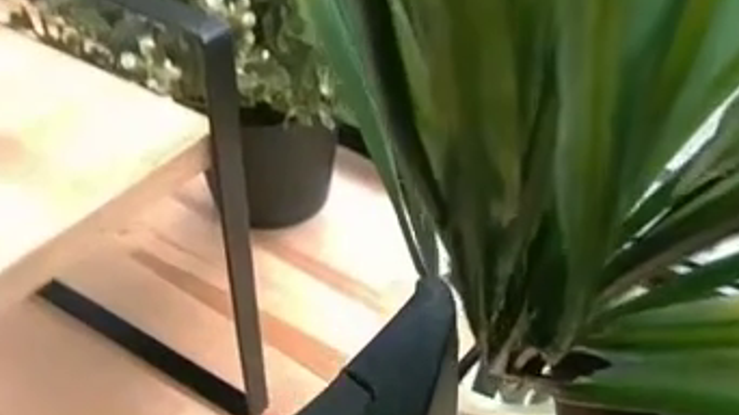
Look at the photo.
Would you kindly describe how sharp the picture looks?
Rather soft and blurry
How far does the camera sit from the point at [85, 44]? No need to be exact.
Around 10 inches
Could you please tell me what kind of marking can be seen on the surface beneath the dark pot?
Darker brown streaks or strips
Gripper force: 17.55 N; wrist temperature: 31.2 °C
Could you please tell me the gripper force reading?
17.55 N
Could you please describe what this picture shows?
A plant with long green leaves stands in front of a light wooden surface with a black frame, with another leafy plant in a dark pot behind it.
